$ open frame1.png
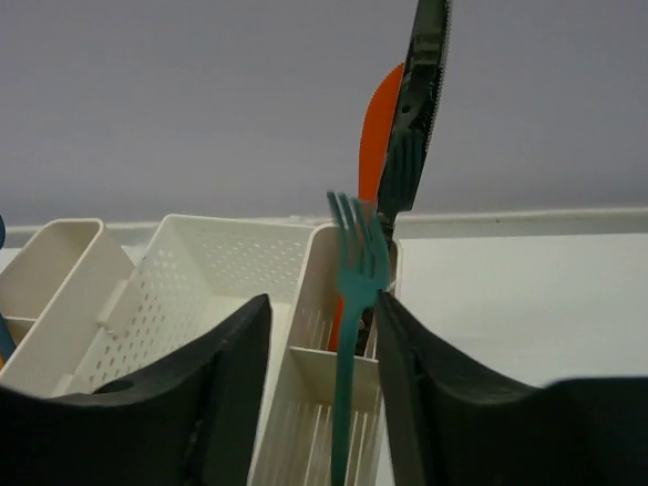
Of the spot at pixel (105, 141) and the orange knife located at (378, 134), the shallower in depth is the orange knife located at (378, 134).
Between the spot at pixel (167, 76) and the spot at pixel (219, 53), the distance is 46 mm.
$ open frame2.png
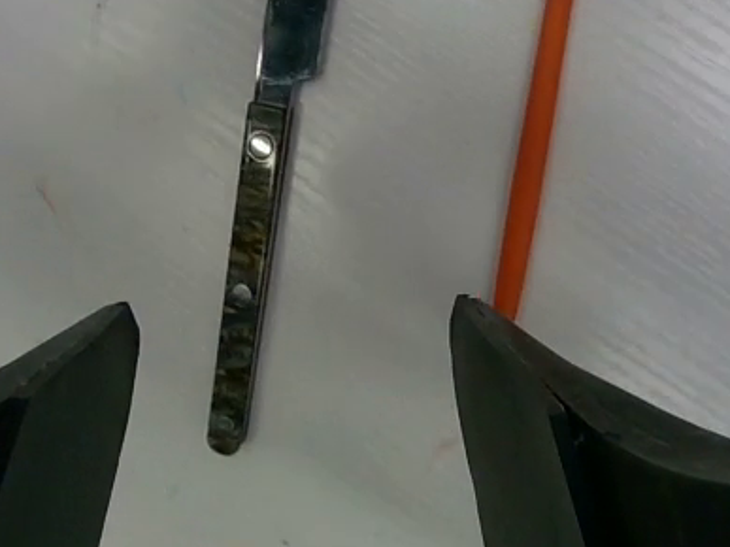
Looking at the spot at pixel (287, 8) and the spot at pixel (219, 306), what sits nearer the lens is the spot at pixel (287, 8).
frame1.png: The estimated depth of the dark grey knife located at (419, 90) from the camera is 173 mm.
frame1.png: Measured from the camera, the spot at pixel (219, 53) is 310 mm away.
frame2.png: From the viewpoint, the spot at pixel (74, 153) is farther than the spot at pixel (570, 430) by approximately 137 mm.
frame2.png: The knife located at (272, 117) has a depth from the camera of 205 mm.
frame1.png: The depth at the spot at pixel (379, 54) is 306 mm.
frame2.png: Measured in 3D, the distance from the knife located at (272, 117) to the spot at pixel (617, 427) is 144 mm.
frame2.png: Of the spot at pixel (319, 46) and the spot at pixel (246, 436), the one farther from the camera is the spot at pixel (246, 436).
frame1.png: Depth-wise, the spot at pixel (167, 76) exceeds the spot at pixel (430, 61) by 160 mm.
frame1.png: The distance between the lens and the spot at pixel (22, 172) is 400 mm.
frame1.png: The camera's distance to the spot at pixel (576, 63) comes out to 303 mm.
